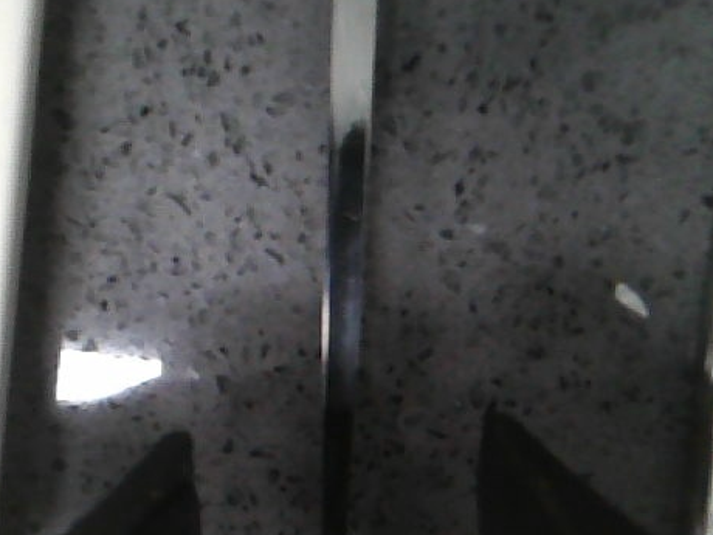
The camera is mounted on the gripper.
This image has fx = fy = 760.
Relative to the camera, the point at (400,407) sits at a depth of 0.136 m.
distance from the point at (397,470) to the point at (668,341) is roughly 0.053 m
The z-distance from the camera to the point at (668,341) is 0.139 m.
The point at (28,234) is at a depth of 0.130 m.
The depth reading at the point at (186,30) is 0.130 m.
